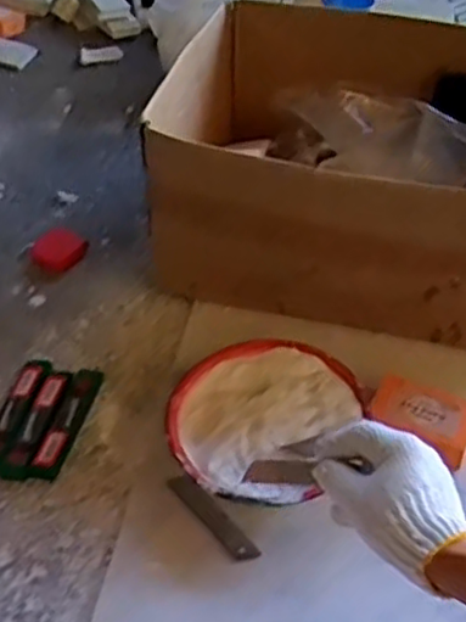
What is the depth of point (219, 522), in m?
0.649
